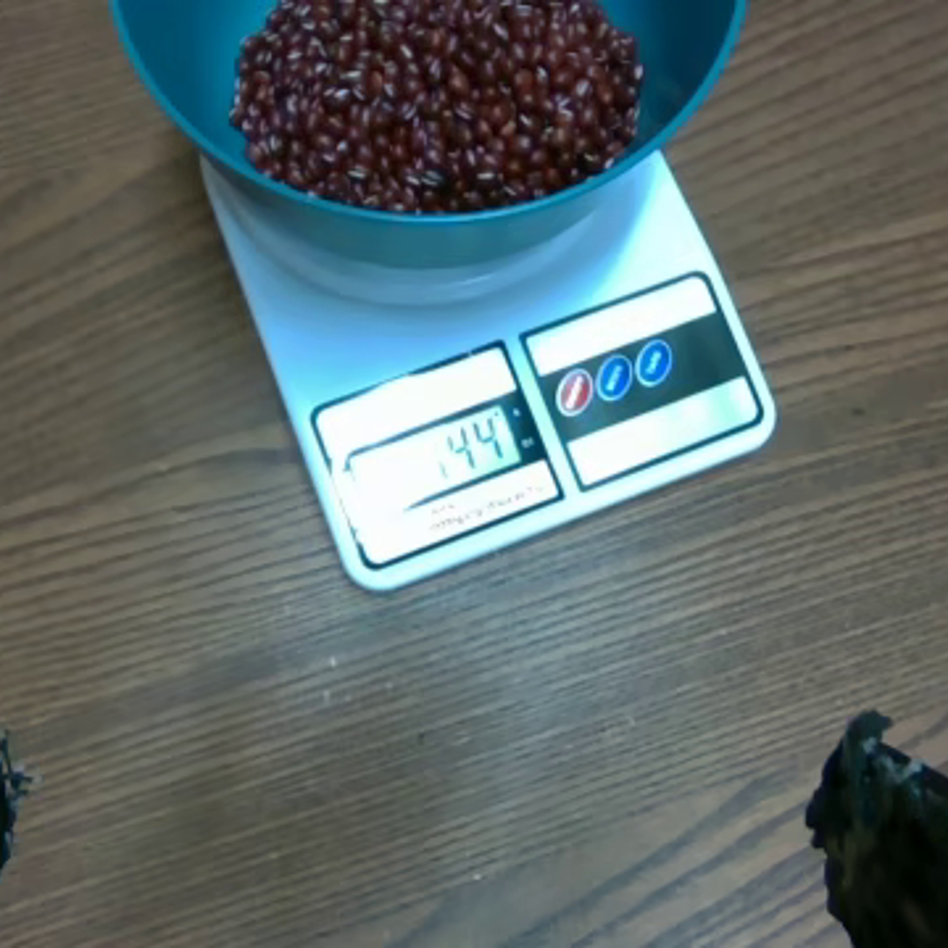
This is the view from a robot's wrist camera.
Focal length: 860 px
Does the scale @ [509, 391] lie left or right of the jaws? Answer in JSON.
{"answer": "right"}
please estimate depth for the scale @ [509, 391]
(Unit: millimeters) A rough figure will do. Answer in JSON.
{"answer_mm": 280}
